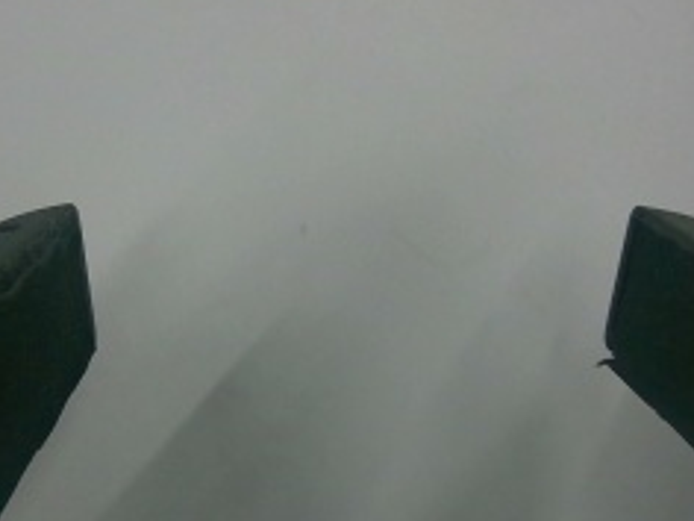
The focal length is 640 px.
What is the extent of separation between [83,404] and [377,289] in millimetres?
61

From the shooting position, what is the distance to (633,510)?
0.359 feet

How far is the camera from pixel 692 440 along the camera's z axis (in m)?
0.083

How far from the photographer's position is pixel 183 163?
0.146m

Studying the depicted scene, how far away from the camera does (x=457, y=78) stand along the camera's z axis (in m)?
0.159

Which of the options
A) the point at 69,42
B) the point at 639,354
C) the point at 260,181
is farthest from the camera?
the point at 69,42

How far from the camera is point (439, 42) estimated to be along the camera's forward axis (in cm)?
16.5

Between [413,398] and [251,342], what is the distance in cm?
3.3

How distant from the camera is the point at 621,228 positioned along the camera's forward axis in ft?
0.451

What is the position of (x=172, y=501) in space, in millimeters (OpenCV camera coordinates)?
(-31, 42, 109)

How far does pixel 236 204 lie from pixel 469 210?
5.1 cm

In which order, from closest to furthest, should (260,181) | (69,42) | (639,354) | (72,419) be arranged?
1. (639,354)
2. (72,419)
3. (260,181)
4. (69,42)

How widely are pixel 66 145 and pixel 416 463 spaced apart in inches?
4.23

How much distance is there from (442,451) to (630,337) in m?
0.039

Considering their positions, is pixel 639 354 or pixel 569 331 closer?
pixel 639 354

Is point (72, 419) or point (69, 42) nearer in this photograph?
point (72, 419)

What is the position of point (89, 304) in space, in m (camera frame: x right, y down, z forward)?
(-0.040, 0.007, 0.097)

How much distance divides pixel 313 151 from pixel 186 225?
3.4 cm

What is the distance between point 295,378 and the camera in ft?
0.396

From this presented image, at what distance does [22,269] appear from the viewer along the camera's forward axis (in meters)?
0.079

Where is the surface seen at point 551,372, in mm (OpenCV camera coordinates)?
(38, 21, 121)

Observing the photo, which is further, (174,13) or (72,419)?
(174,13)

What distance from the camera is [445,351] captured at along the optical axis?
12.3 cm
